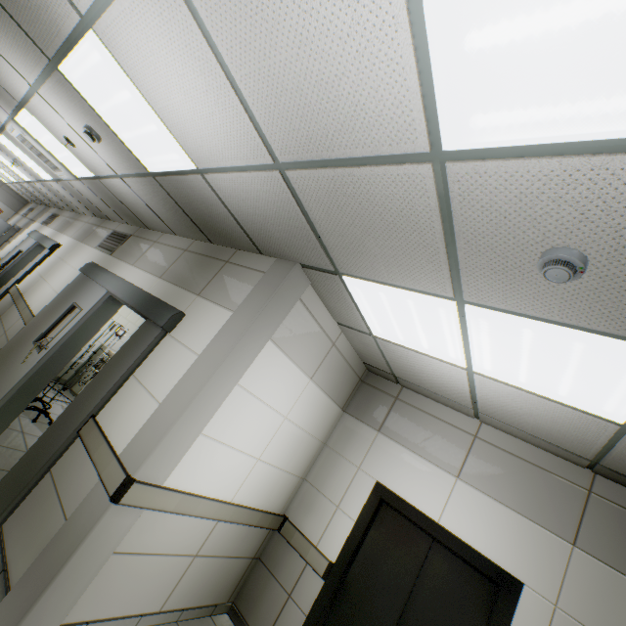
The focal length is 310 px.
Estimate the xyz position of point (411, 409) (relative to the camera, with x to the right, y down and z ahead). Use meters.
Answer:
(1.26, 1.24, 4.02)

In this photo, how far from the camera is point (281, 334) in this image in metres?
3.05

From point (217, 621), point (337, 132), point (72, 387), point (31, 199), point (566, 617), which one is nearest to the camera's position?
point (337, 132)

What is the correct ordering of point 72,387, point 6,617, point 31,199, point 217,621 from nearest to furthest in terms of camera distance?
1. point 6,617
2. point 217,621
3. point 72,387
4. point 31,199

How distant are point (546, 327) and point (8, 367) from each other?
237 inches

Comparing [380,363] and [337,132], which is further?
[380,363]

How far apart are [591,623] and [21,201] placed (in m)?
20.5

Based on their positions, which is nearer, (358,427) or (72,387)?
(358,427)

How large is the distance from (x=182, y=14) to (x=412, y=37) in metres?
1.12

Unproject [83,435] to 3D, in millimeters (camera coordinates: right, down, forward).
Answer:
(-2020, 1081, 2756)

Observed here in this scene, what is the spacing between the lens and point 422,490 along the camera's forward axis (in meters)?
3.46

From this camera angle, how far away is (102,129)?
3.00m

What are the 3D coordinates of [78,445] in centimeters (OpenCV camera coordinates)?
(-208, 118, 278)

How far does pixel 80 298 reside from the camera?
15.0 ft

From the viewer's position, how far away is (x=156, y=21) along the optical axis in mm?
1560

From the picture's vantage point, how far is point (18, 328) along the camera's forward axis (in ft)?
17.1

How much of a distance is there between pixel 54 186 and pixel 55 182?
1.97ft

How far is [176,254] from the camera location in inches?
166

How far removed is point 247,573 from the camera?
3699 mm

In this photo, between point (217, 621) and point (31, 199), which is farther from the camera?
point (31, 199)

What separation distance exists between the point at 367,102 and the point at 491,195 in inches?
25.1

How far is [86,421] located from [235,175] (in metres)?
2.56

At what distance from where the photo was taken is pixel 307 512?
151 inches
